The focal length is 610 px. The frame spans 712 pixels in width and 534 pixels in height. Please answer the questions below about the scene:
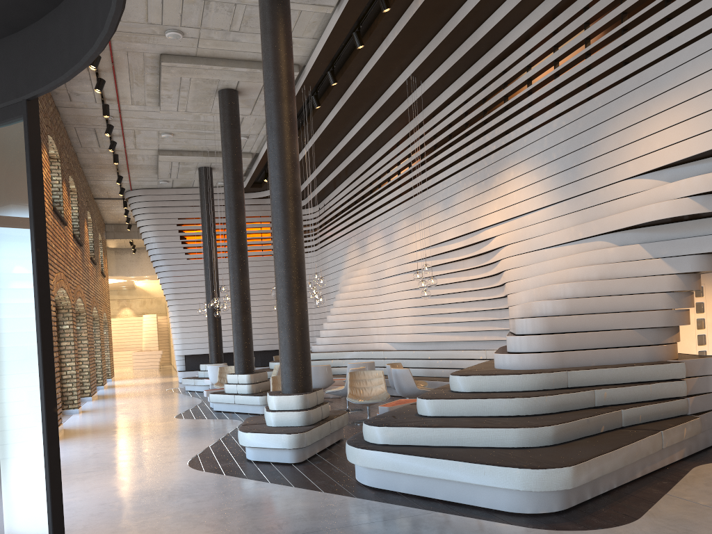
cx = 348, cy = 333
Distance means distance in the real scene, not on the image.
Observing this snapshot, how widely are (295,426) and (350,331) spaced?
7.81m

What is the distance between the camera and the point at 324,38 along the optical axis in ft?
31.7

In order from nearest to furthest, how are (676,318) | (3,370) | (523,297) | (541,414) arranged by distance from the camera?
(3,370), (541,414), (676,318), (523,297)

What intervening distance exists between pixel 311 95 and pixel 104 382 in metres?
12.1

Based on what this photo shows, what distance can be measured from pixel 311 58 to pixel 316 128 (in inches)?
130

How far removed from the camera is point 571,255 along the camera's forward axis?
7293mm

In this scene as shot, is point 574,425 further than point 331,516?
Yes

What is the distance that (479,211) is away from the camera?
31.6 ft

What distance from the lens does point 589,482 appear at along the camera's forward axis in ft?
15.5

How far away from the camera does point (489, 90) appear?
927 cm

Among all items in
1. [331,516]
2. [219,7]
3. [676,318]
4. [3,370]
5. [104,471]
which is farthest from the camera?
[219,7]

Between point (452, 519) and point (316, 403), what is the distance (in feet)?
10.3

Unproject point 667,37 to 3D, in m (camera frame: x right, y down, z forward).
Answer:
(3.16, -2.94, 6.09)

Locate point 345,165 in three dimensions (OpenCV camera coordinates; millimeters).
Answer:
(-72, -4107, 14970)

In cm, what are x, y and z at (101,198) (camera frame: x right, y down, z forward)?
(-804, -439, 1995)

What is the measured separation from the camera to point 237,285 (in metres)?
11.4

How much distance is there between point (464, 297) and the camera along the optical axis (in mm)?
11069

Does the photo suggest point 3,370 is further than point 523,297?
No

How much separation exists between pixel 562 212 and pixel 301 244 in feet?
10.9

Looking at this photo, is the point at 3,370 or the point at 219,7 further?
the point at 219,7

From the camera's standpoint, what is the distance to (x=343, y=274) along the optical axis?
16.6 meters

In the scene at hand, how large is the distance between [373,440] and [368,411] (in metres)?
3.81

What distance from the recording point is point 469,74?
9600 millimetres
